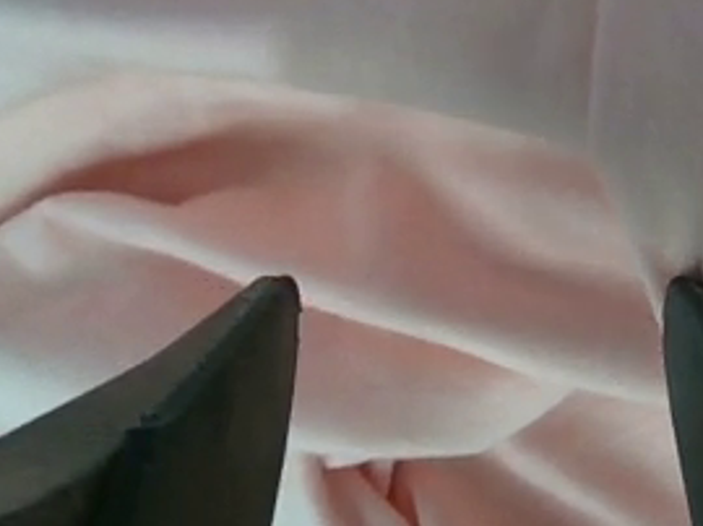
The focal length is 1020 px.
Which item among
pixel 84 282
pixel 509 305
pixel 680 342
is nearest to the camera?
pixel 680 342

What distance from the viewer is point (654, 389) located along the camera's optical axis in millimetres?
160

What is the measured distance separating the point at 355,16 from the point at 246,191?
0.177ft

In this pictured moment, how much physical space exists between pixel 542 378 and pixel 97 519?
106mm

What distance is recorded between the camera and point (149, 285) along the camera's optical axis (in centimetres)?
21.7

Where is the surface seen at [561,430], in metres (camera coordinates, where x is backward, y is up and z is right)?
(-0.200, -0.033, 0.041)

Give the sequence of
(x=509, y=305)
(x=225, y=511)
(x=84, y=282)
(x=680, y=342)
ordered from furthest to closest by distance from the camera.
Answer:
1. (x=84, y=282)
2. (x=509, y=305)
3. (x=680, y=342)
4. (x=225, y=511)

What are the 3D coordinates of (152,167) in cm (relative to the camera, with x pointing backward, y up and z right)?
(-20.9, 1.9, -3.9)

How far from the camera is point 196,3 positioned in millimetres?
168

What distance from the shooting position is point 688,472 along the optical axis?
129 mm

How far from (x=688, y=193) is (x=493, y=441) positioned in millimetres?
65

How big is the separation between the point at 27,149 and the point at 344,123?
7.5 centimetres

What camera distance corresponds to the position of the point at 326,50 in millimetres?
156

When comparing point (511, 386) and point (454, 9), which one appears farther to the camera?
point (511, 386)

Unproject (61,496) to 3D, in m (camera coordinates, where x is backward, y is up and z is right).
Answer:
(-0.077, -0.016, -0.020)

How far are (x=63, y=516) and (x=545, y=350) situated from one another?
10.3 centimetres

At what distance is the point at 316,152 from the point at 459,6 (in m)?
0.05

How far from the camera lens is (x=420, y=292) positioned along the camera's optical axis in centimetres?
17.0

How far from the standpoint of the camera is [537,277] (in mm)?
164

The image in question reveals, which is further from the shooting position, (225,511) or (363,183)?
(363,183)

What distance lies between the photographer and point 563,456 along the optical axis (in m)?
0.20

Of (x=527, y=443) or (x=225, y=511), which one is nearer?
(x=225, y=511)

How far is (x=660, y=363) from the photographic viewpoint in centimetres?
15.8
